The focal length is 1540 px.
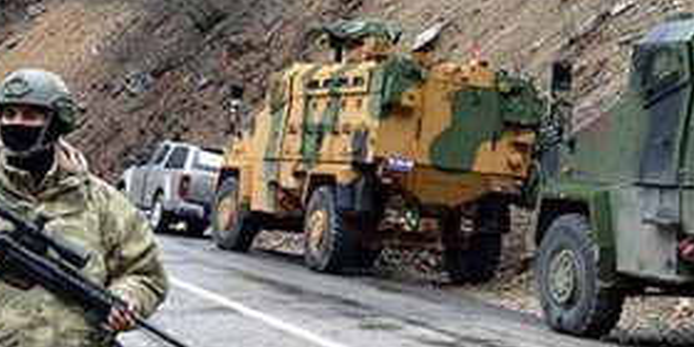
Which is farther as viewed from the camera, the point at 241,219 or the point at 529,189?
the point at 241,219

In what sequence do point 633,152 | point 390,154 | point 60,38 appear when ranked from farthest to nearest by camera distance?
point 60,38 → point 390,154 → point 633,152

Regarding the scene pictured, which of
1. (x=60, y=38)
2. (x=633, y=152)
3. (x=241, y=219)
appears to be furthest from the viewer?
(x=60, y=38)

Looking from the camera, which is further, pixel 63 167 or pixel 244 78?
pixel 244 78

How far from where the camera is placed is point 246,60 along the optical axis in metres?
33.5

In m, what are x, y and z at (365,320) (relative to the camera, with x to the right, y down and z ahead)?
(0.16, 1.26, 13.21)

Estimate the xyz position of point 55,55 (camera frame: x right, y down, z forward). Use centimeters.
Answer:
(-863, -349, 4547)

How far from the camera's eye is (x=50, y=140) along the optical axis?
449 centimetres

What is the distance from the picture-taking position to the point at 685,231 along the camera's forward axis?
11.6 m

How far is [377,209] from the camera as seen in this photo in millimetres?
17756

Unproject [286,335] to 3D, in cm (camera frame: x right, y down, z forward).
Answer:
(-48, 127, 1204)

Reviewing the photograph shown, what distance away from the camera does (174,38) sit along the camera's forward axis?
39.2 metres

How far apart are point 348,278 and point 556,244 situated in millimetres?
4865

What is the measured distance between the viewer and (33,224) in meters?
4.36

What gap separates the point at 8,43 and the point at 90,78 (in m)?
8.69

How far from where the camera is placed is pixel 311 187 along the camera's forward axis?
1869cm

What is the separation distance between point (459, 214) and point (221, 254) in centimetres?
417

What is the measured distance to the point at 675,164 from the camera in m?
11.7

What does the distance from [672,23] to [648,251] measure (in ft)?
5.88

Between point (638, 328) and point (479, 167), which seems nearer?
point (638, 328)

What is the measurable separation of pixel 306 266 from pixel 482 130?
9.59ft

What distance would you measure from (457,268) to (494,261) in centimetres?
44

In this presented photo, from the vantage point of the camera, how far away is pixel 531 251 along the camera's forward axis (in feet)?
60.6
